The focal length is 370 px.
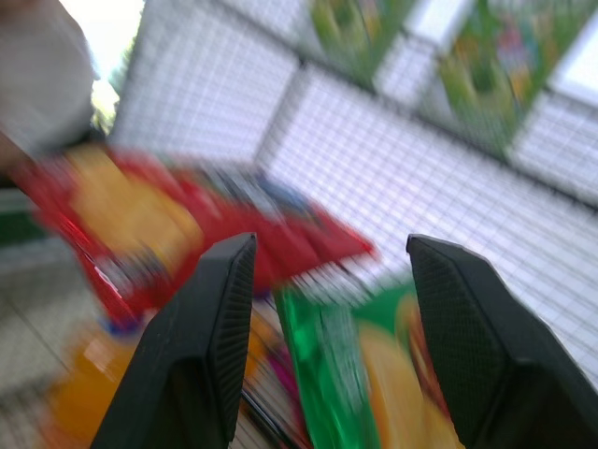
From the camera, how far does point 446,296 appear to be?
0.08 meters

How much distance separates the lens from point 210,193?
205mm

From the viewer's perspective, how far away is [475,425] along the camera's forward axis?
6.6 centimetres

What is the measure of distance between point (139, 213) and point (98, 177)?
0.04 meters

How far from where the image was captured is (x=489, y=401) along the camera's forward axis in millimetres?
63

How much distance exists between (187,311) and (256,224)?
13.7 cm

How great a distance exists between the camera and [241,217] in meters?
0.20

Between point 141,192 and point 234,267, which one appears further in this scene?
point 141,192

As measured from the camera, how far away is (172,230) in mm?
171

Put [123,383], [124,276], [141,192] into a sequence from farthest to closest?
1. [141,192]
2. [124,276]
3. [123,383]

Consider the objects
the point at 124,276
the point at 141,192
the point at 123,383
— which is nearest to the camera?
the point at 123,383

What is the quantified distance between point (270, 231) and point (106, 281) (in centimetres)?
8.8

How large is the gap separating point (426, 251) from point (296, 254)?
122 millimetres

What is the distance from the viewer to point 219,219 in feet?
0.62

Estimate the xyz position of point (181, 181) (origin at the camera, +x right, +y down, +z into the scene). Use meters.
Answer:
(-0.063, -0.023, 0.204)

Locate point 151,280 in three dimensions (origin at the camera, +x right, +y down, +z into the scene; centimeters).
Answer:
(-5.9, 2.3, 15.1)

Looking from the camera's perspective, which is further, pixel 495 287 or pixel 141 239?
pixel 141 239

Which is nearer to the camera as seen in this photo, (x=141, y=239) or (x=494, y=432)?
(x=494, y=432)

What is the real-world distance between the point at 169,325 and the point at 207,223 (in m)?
0.12

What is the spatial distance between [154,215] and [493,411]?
156 mm

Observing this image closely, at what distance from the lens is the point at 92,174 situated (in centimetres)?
19.0

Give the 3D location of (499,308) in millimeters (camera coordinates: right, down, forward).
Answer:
(37, 15, 66)

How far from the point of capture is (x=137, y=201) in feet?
0.60
